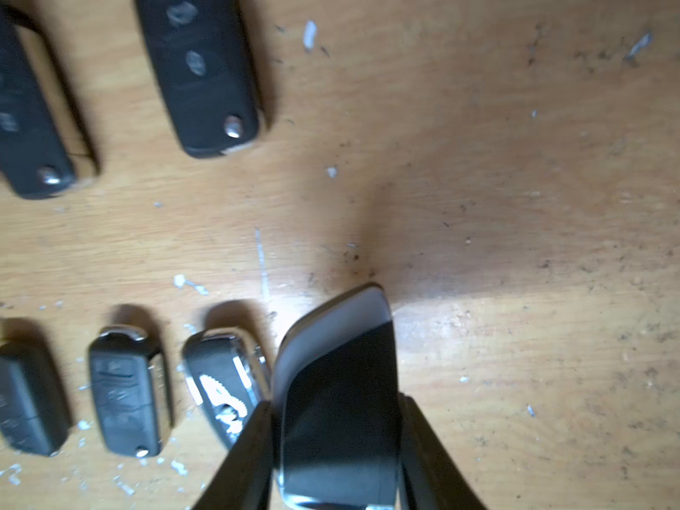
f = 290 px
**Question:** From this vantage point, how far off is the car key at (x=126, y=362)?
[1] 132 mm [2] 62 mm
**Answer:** 1

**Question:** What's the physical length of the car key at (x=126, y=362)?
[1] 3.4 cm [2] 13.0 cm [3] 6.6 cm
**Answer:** 3

